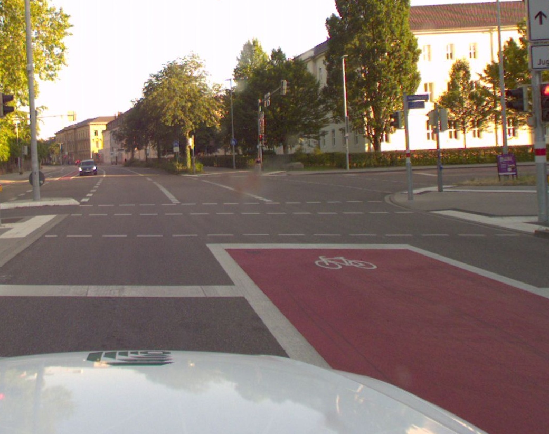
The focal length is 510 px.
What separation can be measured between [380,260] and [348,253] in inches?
25.2

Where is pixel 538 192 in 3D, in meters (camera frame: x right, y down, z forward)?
(8.05, -0.93, 19.93)

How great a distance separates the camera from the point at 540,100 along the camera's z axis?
154ft

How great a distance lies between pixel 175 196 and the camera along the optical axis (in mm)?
19891

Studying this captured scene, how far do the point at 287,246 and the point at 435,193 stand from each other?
43.7 ft

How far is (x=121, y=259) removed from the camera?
24.2ft

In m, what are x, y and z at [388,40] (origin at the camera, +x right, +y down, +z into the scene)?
(8.32, -13.72, 43.11)

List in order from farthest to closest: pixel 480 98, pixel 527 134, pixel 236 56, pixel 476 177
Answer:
pixel 527 134
pixel 236 56
pixel 480 98
pixel 476 177

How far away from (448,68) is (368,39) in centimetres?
1941

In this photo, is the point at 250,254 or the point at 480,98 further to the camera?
the point at 480,98

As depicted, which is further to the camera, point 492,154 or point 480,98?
point 480,98

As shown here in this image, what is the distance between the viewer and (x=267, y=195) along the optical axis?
67.5 feet

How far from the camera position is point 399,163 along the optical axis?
4353 centimetres

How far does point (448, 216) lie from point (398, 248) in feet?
18.4

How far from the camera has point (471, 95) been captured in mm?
48264

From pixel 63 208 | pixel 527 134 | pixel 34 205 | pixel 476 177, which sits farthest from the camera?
pixel 527 134

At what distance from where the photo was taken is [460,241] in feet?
34.7

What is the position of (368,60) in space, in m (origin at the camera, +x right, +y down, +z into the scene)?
(6.92, -12.34, 43.53)

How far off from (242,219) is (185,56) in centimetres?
3494

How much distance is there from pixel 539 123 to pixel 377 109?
14.2 m

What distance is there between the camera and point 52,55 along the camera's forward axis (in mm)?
37971

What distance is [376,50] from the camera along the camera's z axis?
4322 cm

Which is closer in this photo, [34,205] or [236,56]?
[34,205]
